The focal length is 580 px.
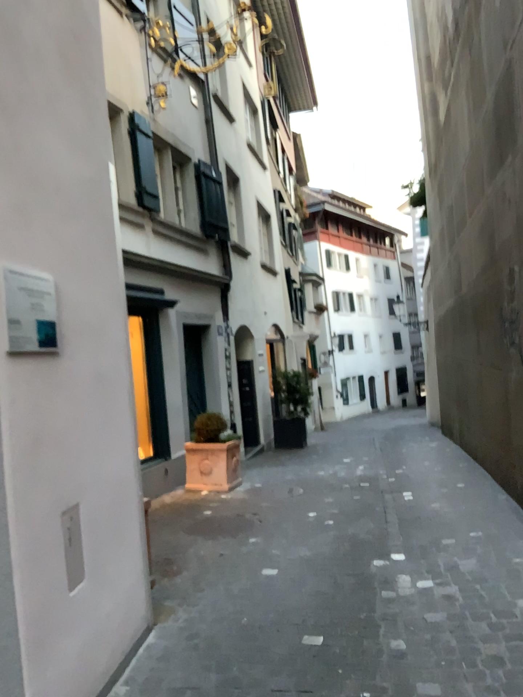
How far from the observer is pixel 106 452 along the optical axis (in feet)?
8.87

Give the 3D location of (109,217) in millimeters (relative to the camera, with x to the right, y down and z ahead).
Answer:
(-787, -641, 3039)

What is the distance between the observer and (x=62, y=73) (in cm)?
260

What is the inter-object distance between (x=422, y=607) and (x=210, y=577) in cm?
134

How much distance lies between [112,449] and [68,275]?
86 cm

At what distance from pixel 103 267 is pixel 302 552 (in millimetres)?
2479

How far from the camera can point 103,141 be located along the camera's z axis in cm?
300

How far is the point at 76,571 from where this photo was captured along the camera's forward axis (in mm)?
2291

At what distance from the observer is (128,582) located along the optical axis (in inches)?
112

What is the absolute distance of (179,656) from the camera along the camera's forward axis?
2744 mm

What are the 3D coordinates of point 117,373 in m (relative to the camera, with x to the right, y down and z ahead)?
(-0.70, 0.16, 2.84)

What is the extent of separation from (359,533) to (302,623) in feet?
5.38

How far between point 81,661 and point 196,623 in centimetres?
94

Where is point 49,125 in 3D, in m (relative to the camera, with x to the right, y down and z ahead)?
(-0.87, -0.89, 2.40)

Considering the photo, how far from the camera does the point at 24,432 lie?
2008mm

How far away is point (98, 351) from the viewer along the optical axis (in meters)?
2.74

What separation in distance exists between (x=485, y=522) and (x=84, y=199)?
12.8 feet

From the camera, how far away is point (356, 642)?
2.78 meters
